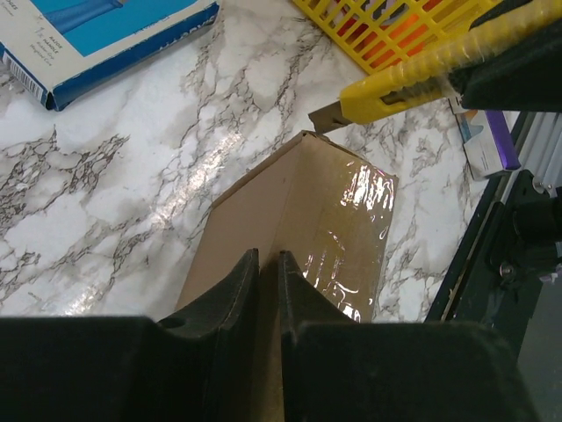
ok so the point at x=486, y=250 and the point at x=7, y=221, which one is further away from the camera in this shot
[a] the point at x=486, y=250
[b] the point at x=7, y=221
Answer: [a] the point at x=486, y=250
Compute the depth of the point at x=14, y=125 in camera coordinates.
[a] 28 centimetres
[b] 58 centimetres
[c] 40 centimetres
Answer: [a] 28 centimetres
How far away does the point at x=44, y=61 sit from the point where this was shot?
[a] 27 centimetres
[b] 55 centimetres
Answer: [a] 27 centimetres
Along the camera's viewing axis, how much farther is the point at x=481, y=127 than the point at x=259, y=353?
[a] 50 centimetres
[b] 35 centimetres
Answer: [b] 35 centimetres
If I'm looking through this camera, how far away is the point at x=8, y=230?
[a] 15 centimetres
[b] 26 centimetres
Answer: [b] 26 centimetres
